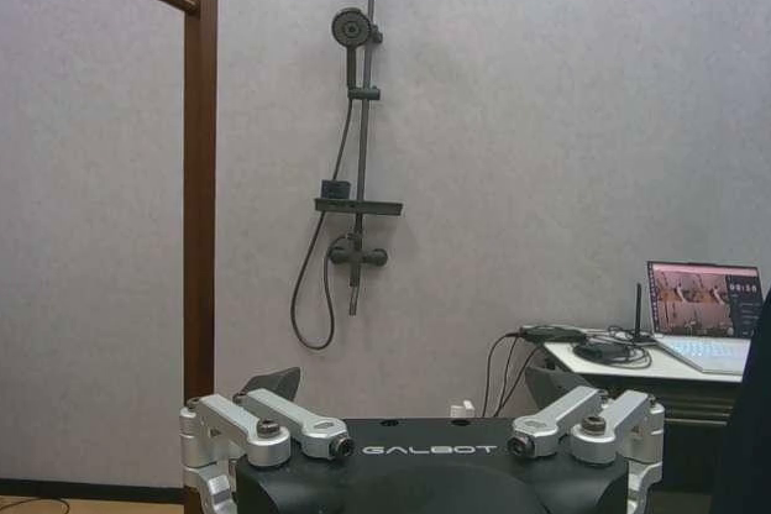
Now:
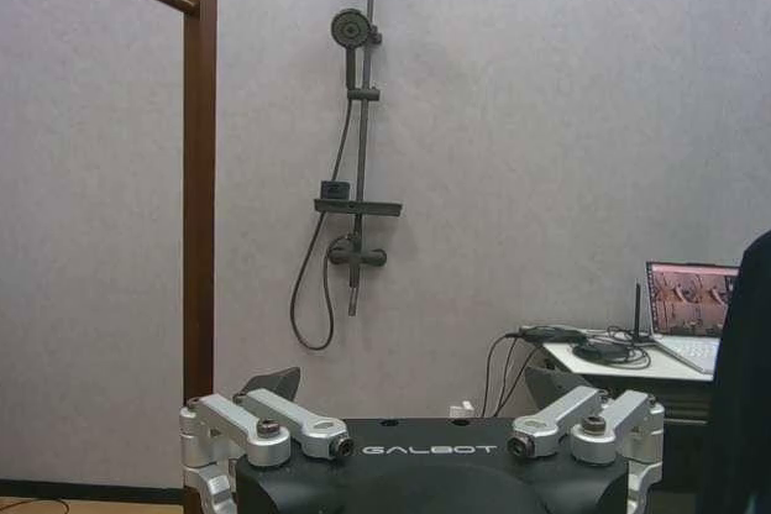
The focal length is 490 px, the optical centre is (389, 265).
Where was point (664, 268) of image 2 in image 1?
[665, 268]
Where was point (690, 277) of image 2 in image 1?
[690, 276]
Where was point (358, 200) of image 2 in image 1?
[359, 200]
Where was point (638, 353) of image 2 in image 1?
[638, 353]
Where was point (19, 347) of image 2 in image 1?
[19, 347]
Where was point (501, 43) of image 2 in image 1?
[501, 43]
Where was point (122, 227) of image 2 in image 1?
[123, 227]
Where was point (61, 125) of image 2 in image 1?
[61, 124]
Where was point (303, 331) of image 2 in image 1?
[303, 331]
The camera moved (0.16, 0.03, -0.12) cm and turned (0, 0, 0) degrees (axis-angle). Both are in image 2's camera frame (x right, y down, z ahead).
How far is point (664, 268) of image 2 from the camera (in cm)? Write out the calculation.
Match in image 1: (665, 268)
Lens distortion: small
Without the rotation = (665, 268) rotated by (0, 0, 0) degrees = (665, 268)
Disparity in x = 665 - 664 = 1 px, too small to triangulate
Depth by eye ≈ 148.5 cm
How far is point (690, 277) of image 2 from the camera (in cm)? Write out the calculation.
Match in image 1: (690, 276)
Lens distortion: small
Without the rotation = (690, 276) rotated by (0, 0, 0) degrees = (690, 276)
Disparity in y = 276 - 277 = -1 px, too small to triangulate
Depth by eye ≈ 148.4 cm
